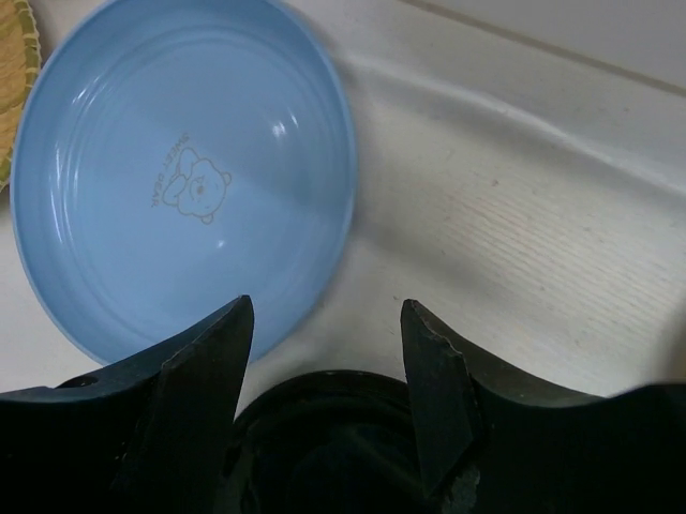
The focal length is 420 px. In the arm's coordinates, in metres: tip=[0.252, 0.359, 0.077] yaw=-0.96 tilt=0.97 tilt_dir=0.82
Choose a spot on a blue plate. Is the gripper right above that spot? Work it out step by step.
Blue plate: pixel (182, 182)
Spot straight below the gripper: (363, 304)
Error right in the picture: about -0.103 m
Error up in the picture: about 0.064 m
Picture right, in the arm's axes = (cos(yaw), sin(yaw)) = (cos(-0.96), sin(-0.96)) = (0.574, -0.819)
Picture up, in the arm's axes = (-sin(yaw), cos(yaw)) = (0.819, 0.574)
Move = error right * picture right + error up * picture up = -0.103 * (0.574, -0.819) + 0.064 * (0.819, 0.574) = (-0.007, 0.121) m
Target = tip + move = (0.252, 0.359) + (-0.007, 0.121) = (0.245, 0.480) m
Length of the move = sqrt((-0.007)^2 + 0.121^2) = 0.121 m
Lined up (within 0.02 m)? 0.121 >= 0.02, so no
